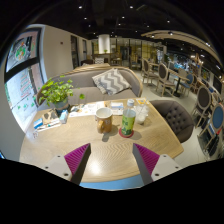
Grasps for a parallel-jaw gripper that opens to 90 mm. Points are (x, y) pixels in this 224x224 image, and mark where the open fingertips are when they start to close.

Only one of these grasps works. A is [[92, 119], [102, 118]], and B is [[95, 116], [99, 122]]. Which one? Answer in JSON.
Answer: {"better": "A", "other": "finger_hits_object"}

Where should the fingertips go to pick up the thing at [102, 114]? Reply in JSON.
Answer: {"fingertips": [[96, 121], [113, 118]]}

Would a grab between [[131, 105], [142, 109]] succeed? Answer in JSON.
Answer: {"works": false, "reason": "finger_hits_object"}

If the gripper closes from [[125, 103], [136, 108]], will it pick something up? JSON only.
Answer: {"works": true}

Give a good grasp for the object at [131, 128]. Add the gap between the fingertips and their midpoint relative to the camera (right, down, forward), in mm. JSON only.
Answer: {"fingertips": [[123, 106], [136, 108]], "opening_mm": 58, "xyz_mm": [79, -20, 385]}

